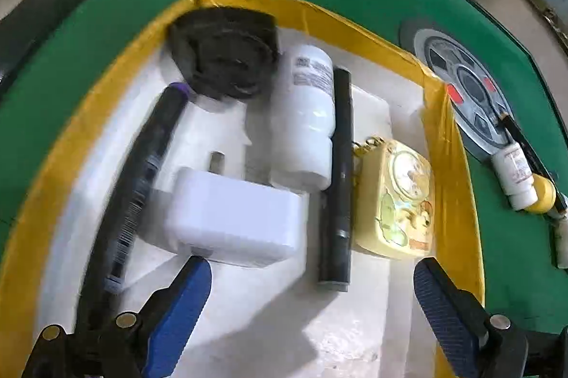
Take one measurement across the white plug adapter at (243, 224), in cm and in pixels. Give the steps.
Real size ~ 4.9 cm
Opposite edges: (168, 206), (300, 238)
Size in pixels = sqrt((300 - 168)**2 + (238 - 206)**2) = 136 px
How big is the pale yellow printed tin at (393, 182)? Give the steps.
Real size ~ 6.6 cm
Opposite edges: (393, 139), (393, 258)
Size in pixels = 258 - 139 = 119 px
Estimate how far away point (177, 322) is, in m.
0.07
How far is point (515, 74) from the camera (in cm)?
45.5
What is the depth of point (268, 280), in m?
0.13
